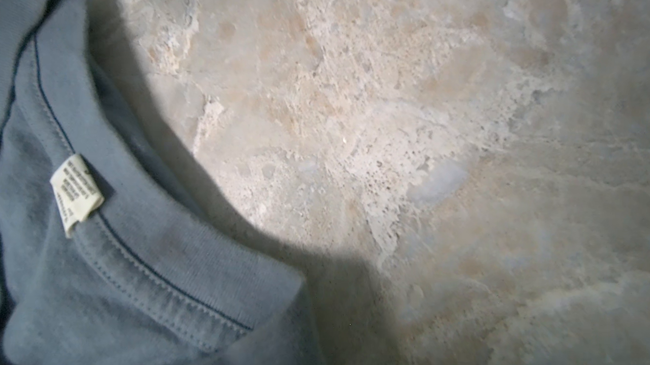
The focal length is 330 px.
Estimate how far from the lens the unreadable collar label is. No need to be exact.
11 centimetres

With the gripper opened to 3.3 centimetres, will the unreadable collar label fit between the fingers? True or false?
true

